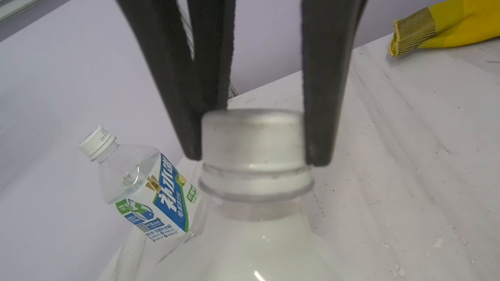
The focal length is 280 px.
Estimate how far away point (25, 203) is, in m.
0.462
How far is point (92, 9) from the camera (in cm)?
56.9
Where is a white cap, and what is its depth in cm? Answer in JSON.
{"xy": [97, 141], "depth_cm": 27.0}
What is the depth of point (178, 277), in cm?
7.4
